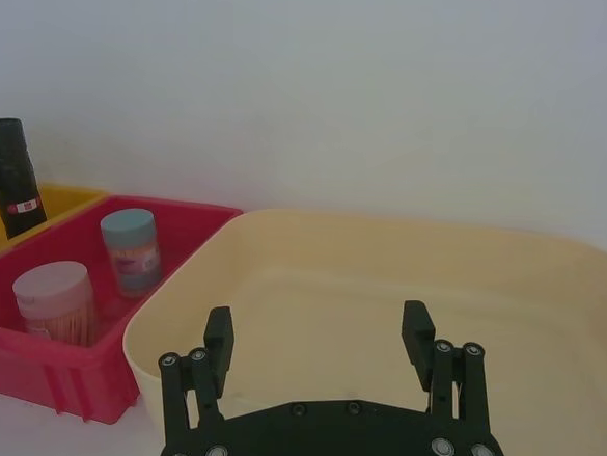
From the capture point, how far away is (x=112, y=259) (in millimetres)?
391

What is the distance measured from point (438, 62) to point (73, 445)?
41.3cm

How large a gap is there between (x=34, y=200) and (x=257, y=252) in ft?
0.859

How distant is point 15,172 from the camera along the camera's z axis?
1.388 feet

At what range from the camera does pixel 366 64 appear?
0.380 m

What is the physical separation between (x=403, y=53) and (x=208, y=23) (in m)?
0.193

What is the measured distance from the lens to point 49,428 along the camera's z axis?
0.915 ft

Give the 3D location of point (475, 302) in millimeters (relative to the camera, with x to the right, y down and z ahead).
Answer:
(168, 73, 401)

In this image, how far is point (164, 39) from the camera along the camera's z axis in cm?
41.8

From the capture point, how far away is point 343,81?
1.282ft

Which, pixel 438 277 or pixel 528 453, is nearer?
pixel 528 453

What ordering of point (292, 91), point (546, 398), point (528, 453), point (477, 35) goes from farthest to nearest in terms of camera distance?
point (292, 91)
point (477, 35)
point (546, 398)
point (528, 453)

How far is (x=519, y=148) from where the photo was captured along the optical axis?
1.228 ft

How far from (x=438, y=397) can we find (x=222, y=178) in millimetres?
369

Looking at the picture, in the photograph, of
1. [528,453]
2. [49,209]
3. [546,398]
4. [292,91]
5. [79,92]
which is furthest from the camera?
[49,209]

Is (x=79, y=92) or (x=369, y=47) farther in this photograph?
(x=79, y=92)

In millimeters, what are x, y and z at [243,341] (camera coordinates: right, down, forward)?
(-54, 101, 366)

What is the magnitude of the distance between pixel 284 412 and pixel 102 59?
18.15 inches

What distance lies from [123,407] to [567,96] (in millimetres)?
430

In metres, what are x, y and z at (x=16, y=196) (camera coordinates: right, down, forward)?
(-0.313, -0.034, 0.436)

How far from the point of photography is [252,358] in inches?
13.66

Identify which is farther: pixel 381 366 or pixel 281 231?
pixel 281 231

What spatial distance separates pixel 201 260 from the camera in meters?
0.356
